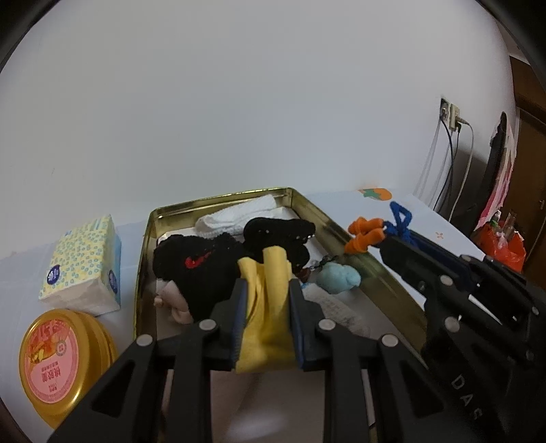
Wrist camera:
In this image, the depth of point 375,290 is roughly 17 cm.
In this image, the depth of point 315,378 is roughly 12 cm.
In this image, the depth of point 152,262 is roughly 18 cm.
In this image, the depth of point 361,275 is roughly 18 cm.
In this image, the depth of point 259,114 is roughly 27 cm.
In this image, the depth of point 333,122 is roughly 31 cm.
